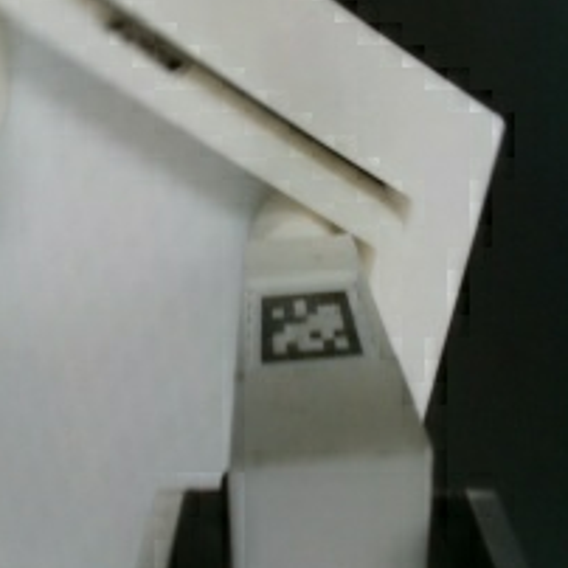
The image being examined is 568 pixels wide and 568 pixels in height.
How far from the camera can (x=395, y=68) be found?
4.75 inches

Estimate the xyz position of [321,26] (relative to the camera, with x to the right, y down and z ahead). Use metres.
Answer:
(0.010, -0.038, 0.118)

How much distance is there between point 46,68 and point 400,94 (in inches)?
4.38

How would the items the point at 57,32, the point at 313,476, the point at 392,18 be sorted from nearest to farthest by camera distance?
the point at 313,476
the point at 57,32
the point at 392,18

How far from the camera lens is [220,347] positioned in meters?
0.164

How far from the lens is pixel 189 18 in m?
0.117

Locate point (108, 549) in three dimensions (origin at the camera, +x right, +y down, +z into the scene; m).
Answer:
(-0.070, 0.060, 0.180)

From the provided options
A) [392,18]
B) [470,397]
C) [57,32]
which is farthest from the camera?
[470,397]

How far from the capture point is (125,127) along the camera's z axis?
0.488ft

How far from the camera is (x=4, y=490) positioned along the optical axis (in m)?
0.174

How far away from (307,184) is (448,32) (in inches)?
2.32

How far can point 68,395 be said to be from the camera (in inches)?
6.58

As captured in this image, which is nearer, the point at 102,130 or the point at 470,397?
the point at 102,130

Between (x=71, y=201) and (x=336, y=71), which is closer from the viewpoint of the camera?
(x=336, y=71)

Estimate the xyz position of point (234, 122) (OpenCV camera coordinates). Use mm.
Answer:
(-13, -25, 122)

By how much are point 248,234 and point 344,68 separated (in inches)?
2.00

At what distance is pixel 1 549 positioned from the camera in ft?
0.588

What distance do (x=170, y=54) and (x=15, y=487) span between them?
119 mm

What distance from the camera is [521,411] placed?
0.171 metres

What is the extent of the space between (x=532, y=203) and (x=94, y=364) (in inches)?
6.34

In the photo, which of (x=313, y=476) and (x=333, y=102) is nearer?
(x=313, y=476)

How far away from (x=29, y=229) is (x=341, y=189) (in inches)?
4.24

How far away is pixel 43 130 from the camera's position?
0.489ft
